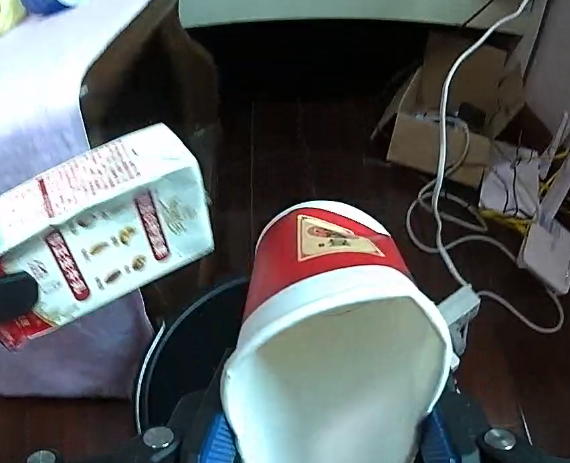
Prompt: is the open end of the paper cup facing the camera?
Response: yes, you can see right into the cup.

Prompt: Tell me the distance from the viewpoint to the red paper cup at column 336, row 327. Measure in cm. Tell me briefly.
Response: About 8.8 centimeters from the camera.

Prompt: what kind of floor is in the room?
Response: dark wood-look floor

Prompt: What's the z-distance of the cardboard box at column 455, row 141 from the camera? Measure in cm. Tell me briefly.
Response: 73.4 centimeters.

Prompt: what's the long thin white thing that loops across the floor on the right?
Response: a cable

